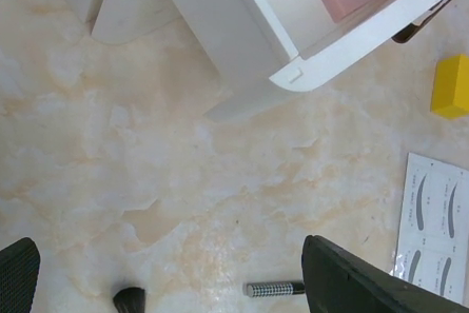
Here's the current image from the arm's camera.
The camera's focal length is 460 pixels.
the yellow block located at (458,70) left/right of gripper:
right
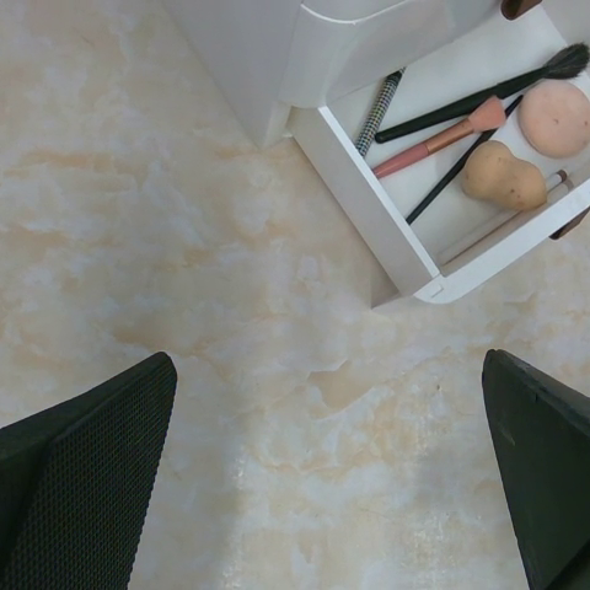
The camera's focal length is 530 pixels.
the black brush located at (570,60) left/right of gripper:
right
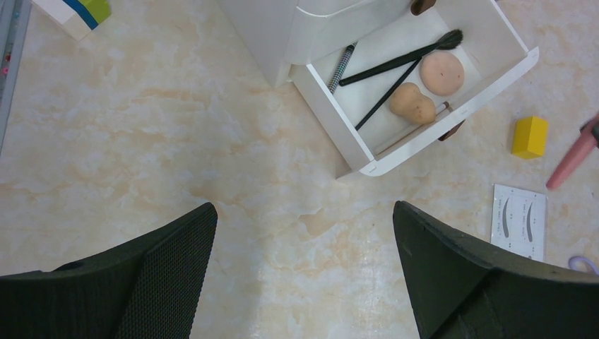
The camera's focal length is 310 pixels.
the drawer located at (494,54) left/right of gripper:
right
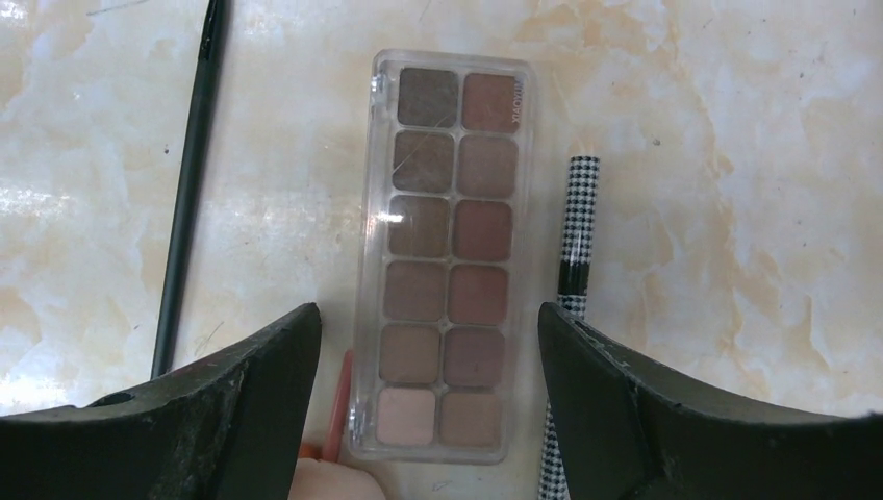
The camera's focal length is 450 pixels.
the thin black pencil located at (209,59) left/right of gripper:
left
